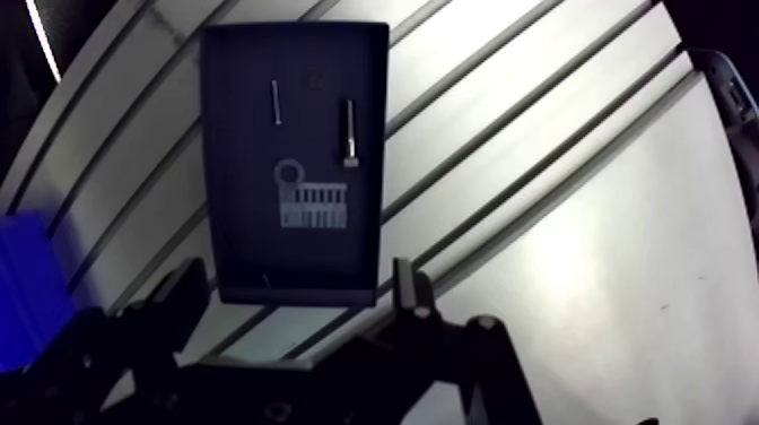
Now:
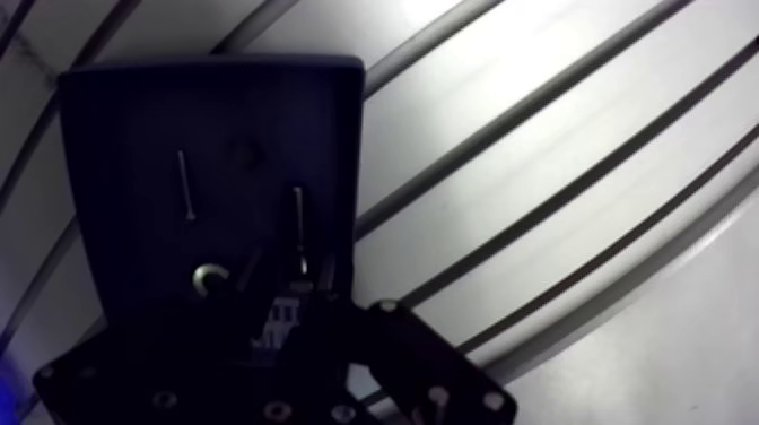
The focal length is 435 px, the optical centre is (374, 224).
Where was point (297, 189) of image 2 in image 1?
[349, 101]
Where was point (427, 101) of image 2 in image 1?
[423, 51]
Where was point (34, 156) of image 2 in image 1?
[156, 93]
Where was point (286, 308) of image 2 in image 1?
[337, 191]
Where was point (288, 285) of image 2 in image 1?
[341, 170]
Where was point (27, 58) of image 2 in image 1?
[159, 25]
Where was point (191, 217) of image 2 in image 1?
[278, 123]
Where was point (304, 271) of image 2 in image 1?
[352, 156]
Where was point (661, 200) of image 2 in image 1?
[589, 114]
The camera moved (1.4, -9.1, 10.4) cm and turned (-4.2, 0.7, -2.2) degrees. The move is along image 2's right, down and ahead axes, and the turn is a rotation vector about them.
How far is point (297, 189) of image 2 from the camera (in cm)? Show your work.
In image 1: (349, 101)
Lens distortion: small
With the camera's turn undone = (349, 101) rotated by (4.2, -0.7, 2.2) degrees = (348, 65)
Shift in y = 65 - 189 = -124 px
Pixels from centre = 65 - 224 = -159 px
Depth = (focal length * move down - pixels from centre * move ahead) / shift = (435 * (-9.1) - (-159) * 10.4) / (-124) = (-3958.5 - (-1653.6)) / (-124) = -2304.9 / (-124) = 18.6 cm
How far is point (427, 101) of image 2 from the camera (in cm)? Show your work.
In image 1: (423, 51)
Lens distortion: too large to triangulate
Depth ~ 17.7 cm
